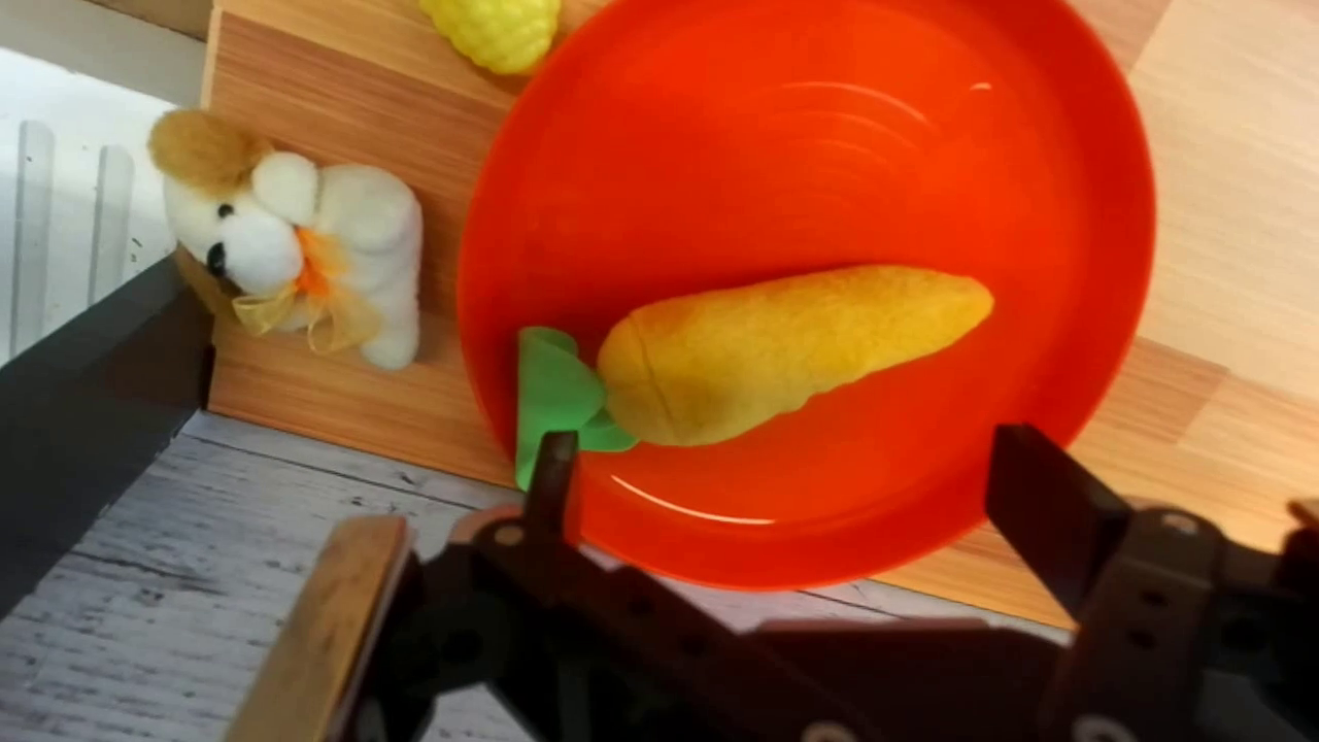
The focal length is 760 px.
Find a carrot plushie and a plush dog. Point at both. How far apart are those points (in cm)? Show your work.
Carrot plushie: at (716, 359), depth ≈ 19.4 cm
Plush dog: at (295, 230), depth ≈ 17.7 cm
Gap in the image plane ≈ 10.4 cm
Depth gap = 19.4 − 17.7 = 1.7 cm
Straight-line distance = √(gap in the image plane² + depth gap²) = √(10.4² + 1.7²) = 10.5 cm
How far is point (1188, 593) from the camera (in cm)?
9.3
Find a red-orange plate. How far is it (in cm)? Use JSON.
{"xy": [748, 140], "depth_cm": 20.1}
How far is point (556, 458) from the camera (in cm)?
14.1
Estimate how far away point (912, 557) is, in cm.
23.2
